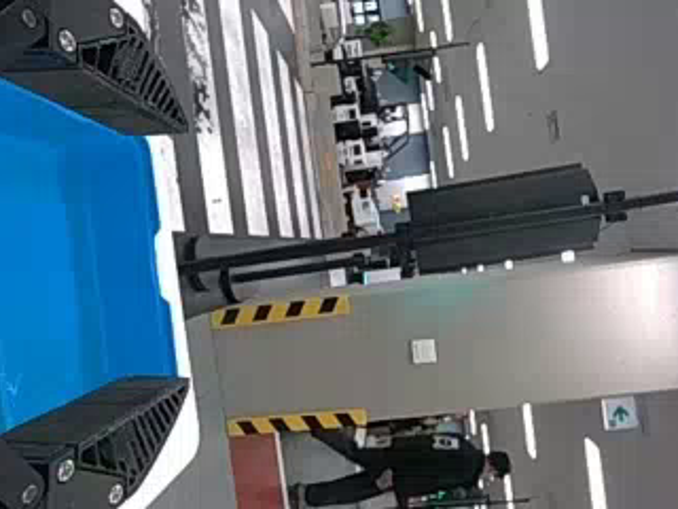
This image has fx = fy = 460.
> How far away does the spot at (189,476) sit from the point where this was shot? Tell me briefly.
From the viewpoint of this photo, the spot at (189,476) is 218.6 centimeters away.
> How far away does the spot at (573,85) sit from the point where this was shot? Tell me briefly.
From the viewpoint of this photo, the spot at (573,85) is 383.9 centimeters away.
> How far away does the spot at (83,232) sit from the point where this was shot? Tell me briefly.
From the viewpoint of this photo, the spot at (83,232) is 52.9 centimeters away.
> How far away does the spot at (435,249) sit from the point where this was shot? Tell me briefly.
From the viewpoint of this photo, the spot at (435,249) is 180.4 centimeters away.
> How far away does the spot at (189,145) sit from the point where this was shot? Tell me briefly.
From the viewpoint of this photo, the spot at (189,145) is 269.5 centimeters away.
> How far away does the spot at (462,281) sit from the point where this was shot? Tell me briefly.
From the viewpoint of this photo, the spot at (462,281) is 250.9 centimeters away.
